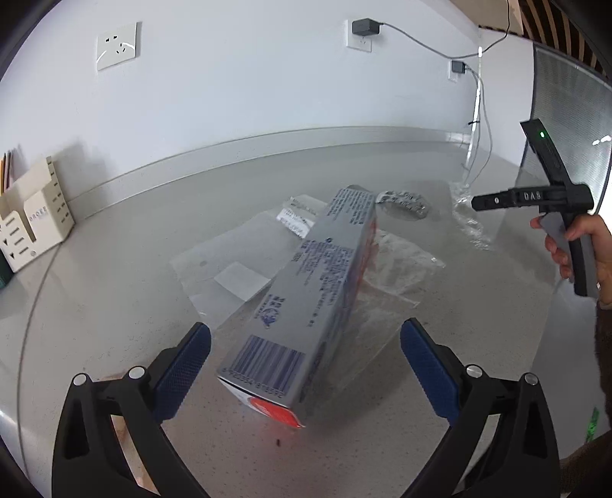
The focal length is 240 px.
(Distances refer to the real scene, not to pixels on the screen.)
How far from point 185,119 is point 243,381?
1.583ft

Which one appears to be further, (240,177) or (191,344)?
(240,177)

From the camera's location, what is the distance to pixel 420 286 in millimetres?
190

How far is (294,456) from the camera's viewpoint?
0.311 feet

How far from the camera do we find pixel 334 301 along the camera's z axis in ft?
0.402

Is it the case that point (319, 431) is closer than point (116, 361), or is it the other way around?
point (319, 431)

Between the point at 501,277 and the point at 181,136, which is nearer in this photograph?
the point at 501,277

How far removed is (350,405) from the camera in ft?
0.389

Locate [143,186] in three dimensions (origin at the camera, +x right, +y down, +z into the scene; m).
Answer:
(-0.334, -0.142, 0.384)

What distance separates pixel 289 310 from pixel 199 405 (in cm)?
8.8

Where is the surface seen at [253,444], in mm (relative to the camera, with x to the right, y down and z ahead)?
(-30, 106, 99)

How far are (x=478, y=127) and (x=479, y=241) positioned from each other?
1174 millimetres

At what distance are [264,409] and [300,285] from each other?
0.227 ft

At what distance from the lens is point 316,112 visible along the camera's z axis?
1.671 ft

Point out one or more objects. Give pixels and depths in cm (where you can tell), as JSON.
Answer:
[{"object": "white label", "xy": [237, 281], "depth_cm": 20.0}, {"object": "pale grey speckled countertop", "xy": [95, 325]}]

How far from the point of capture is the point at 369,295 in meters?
0.185

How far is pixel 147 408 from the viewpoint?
4.6cm

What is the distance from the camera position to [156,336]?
0.152 meters
